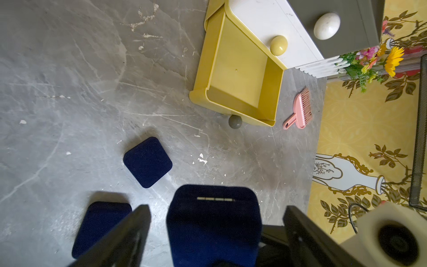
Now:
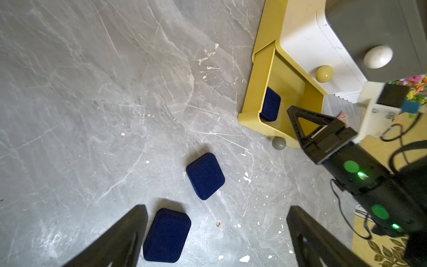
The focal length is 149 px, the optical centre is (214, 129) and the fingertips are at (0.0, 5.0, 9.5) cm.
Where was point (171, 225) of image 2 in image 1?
[107, 218]
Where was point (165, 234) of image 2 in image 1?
[100, 229]
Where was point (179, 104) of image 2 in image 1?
[107, 82]
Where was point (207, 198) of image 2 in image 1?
[152, 185]
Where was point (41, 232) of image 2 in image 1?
out of view
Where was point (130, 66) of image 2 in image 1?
[19, 30]
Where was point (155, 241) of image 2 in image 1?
[88, 237]
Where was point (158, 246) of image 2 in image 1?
[90, 242]
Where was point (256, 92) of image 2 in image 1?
[205, 66]
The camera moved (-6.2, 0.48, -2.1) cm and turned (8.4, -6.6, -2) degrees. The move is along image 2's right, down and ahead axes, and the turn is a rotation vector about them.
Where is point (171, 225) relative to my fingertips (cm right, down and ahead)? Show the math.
Match in image 1: (107, 218)
Lens distortion: small
Corrected for the turn = (107, 218) rotated by (-8.4, 6.6, 2) degrees = (119, 238)
Parallax in x = 119 - 171 = -52 px
Pixels from centre = 119 - 214 = -95 px
Depth = (focal length · move right - pixels from centre · move ahead) / parallax = (149 · (-6.2) - (-95) · (-2.1)) / (-52) = (-923.8 - 199.5) / (-52) = -1123.3 / (-52) = 21.6 cm
Right of the camera ≈ -6.3 cm
Down from the camera ≈ 13.1 cm
Offset = (right, down, depth) - fingertips = (-6.3, 13.1, 21.6) - (0.0, 5.0, 9.5) = (-6.3, 8.1, 12.1) cm
Between the fingers? no
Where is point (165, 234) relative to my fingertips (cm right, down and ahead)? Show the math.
Match in image 1: (100, 229)
Lens distortion: small
Corrected for the turn = (100, 229) rotated by (-8.4, 6.6, 2) degrees = (111, 250)
Parallax in x = 111 - 165 = -54 px
Pixels from centre = 111 - 214 = -103 px
Depth = (focal length · move right - pixels from centre · move ahead) / parallax = (149 · (-6.2) - (-103) · (-2.1)) / (-54) = (-923.8 - 216.3) / (-54) = -1140.1 / (-54) = 21.1 cm
Right of the camera ≈ -7.0 cm
Down from the camera ≈ 13.9 cm
Offset = (right, down, depth) - fingertips = (-7.0, 13.9, 21.1) - (0.0, 5.0, 9.5) = (-7.0, 8.9, 11.6) cm
Between the fingers? no
